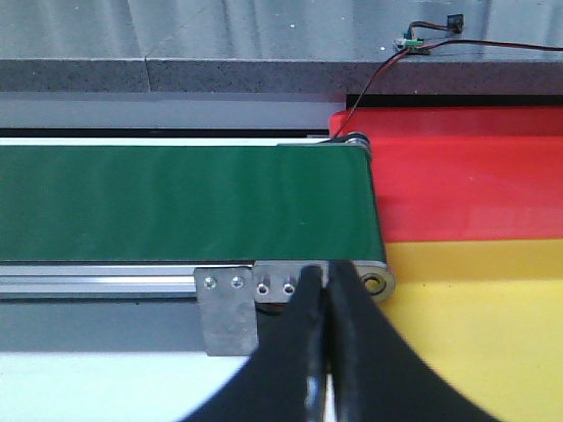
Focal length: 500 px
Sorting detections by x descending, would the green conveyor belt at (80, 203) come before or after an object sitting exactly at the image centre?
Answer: after
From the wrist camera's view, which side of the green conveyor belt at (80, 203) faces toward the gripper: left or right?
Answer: right
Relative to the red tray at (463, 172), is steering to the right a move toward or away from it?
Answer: toward
